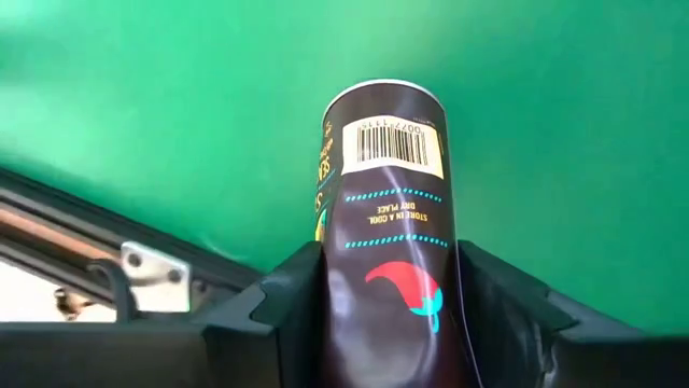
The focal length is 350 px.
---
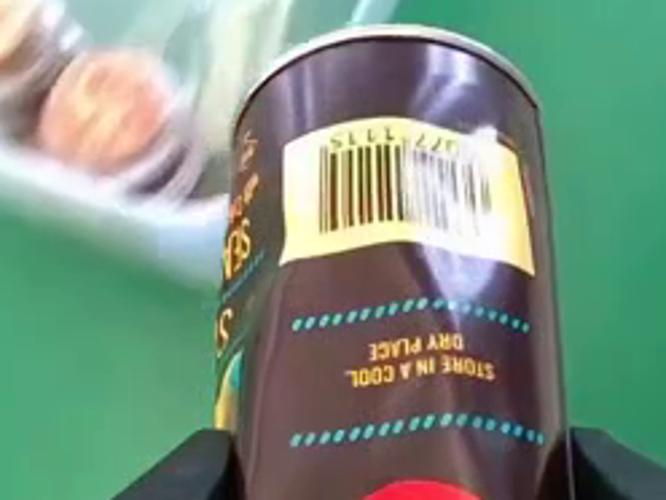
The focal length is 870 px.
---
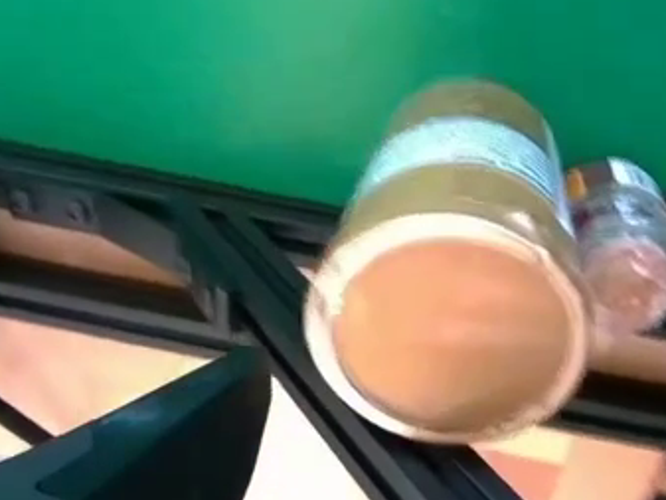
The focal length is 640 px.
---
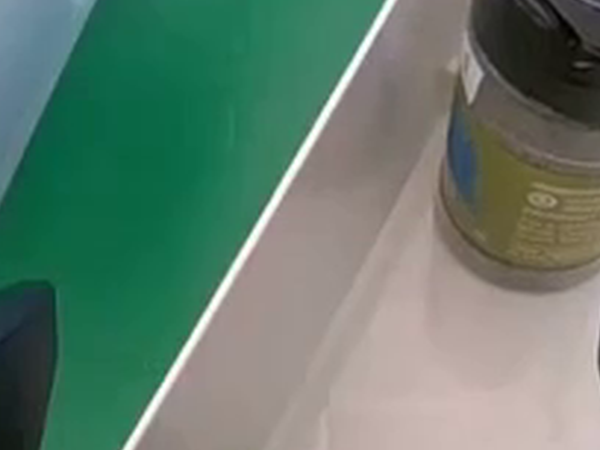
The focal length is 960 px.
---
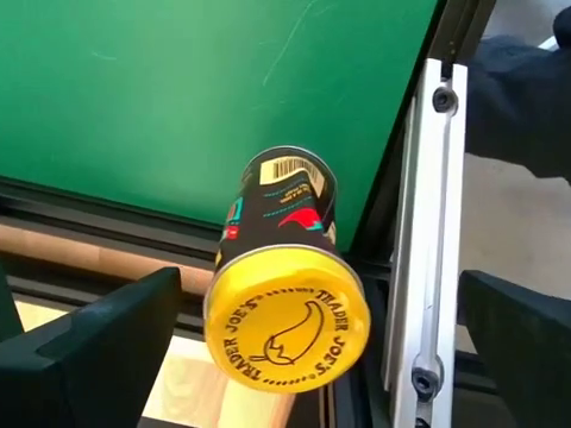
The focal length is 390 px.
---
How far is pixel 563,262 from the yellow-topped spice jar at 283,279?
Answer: 52.2 in
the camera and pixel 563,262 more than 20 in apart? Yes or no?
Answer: Yes
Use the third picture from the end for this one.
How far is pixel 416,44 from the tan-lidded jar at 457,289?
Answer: 4.5 in
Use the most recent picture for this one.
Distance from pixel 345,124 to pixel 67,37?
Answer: 5.5 in
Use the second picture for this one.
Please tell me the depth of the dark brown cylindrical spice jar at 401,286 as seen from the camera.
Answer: 3.8 in
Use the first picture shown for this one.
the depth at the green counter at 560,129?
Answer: 6.0 in
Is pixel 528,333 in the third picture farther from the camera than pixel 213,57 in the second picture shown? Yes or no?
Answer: No
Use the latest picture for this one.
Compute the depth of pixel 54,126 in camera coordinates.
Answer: 7.8 in
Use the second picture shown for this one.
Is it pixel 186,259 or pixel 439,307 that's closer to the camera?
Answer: Pixel 439,307
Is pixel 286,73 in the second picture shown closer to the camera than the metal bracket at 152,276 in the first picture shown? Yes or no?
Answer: Yes
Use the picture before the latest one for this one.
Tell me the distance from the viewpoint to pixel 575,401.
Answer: 9.0 in
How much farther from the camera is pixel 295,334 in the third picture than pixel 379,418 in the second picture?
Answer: 3.6 in
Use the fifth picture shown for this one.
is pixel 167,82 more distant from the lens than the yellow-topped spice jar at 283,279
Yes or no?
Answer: Yes
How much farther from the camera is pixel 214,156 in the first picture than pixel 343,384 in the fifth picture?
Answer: 2.1 in
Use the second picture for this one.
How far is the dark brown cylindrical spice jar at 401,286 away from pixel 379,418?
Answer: 0.6 in
